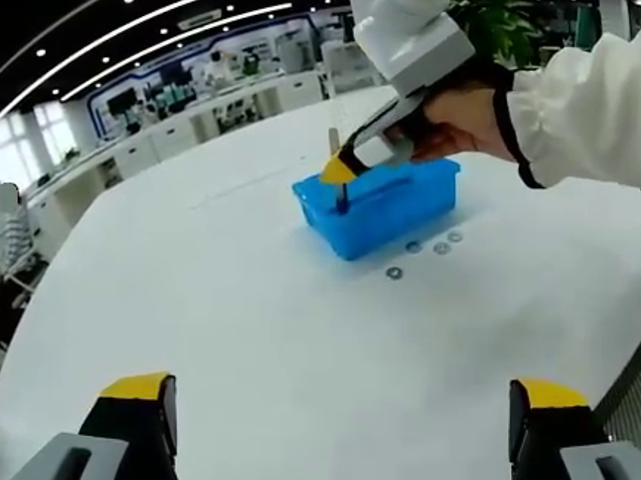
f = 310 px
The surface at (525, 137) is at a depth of 16 centimeters.
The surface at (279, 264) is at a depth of 34 centimeters.
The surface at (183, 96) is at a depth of 460 centimeters.
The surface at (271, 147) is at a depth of 72 centimeters.
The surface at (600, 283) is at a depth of 19 centimeters.
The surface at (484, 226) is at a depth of 30 centimeters.
